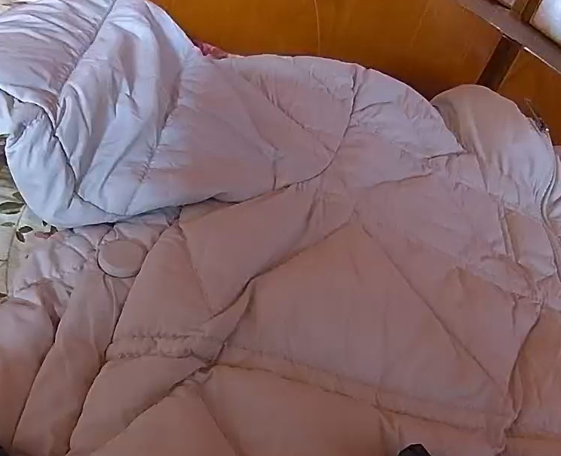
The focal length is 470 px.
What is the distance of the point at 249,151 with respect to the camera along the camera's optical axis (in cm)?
18.1

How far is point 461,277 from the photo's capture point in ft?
0.608

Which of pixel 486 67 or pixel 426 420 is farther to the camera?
pixel 486 67

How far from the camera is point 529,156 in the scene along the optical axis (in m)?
0.296

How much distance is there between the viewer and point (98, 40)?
0.159 metres

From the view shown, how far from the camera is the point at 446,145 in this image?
29.7cm

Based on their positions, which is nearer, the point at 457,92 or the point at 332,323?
the point at 332,323

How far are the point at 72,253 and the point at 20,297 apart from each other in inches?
0.78

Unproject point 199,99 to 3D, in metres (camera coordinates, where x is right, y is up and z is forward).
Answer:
(-0.031, 0.053, 0.184)

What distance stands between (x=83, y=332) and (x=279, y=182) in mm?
98

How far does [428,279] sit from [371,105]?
0.466 ft

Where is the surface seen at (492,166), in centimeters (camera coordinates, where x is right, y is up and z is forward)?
(14.7, 4.8, 29.9)

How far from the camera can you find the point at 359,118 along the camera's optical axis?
0.868 ft

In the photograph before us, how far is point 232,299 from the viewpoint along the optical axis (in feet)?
0.408

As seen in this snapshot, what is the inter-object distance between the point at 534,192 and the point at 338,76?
0.517ft

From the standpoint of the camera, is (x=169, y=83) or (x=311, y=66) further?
(x=311, y=66)

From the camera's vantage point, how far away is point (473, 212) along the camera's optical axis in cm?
24.7

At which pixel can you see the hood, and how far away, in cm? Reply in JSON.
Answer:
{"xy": [520, 157], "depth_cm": 29.7}
